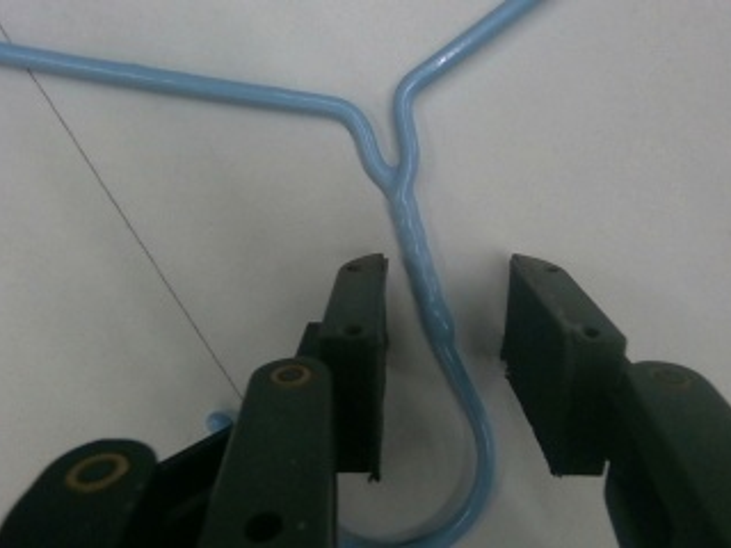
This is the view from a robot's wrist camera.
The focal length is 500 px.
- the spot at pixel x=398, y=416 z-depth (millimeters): 111
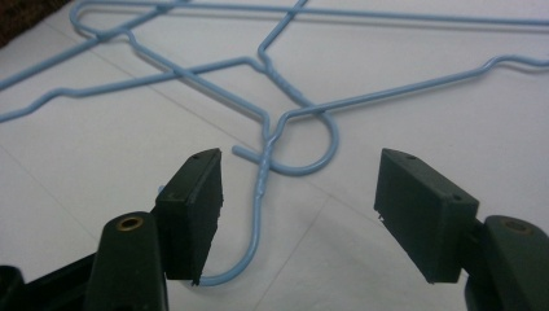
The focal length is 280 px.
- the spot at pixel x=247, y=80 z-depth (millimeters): 197
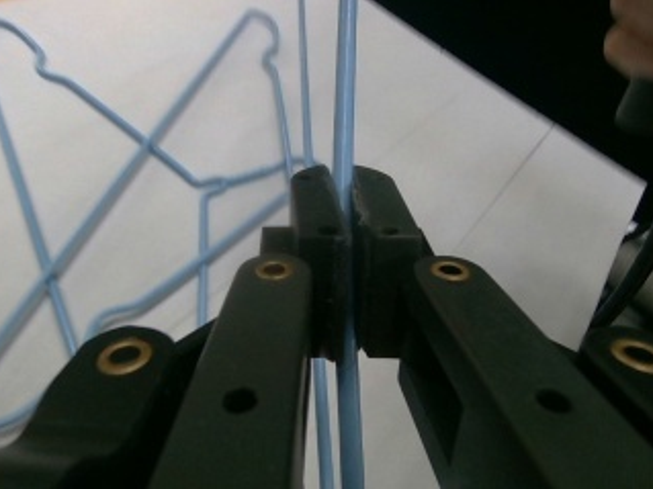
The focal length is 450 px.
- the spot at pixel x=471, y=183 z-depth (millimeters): 384
